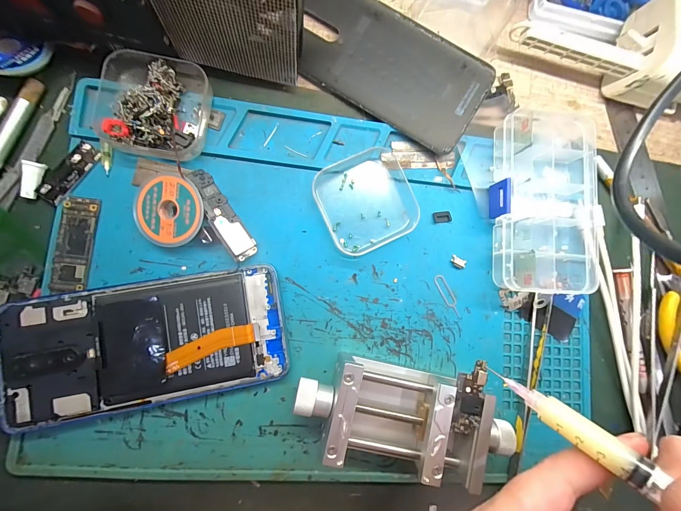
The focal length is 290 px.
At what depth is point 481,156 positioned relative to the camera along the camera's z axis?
8.73 inches

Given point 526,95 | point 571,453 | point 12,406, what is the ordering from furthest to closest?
point 526,95, point 12,406, point 571,453

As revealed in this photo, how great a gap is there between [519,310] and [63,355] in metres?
0.300

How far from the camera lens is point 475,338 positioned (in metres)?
0.213

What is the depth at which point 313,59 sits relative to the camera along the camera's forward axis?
0.217 metres

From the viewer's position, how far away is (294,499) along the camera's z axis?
0.633 ft

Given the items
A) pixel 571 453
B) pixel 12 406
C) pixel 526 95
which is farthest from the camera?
pixel 526 95

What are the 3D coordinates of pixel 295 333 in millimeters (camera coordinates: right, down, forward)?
(-30, 53, 199)

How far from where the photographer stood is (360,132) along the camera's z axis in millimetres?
214

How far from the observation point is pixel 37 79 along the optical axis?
18.4cm

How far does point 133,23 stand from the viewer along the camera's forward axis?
0.527ft

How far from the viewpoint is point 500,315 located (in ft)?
0.710

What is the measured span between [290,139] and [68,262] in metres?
0.160

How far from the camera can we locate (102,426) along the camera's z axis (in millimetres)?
178

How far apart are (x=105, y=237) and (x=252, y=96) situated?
0.449 feet

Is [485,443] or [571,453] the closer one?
[571,453]

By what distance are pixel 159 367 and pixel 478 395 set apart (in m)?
0.195

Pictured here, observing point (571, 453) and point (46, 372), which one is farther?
point (46, 372)

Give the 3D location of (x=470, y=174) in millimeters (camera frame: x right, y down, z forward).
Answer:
(98, -61, 220)

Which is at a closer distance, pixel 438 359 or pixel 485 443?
pixel 485 443

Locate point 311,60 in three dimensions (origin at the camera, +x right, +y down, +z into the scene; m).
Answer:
(-0.021, -0.144, 0.216)

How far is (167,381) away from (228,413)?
4.3 centimetres

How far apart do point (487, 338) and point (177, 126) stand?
0.852 ft
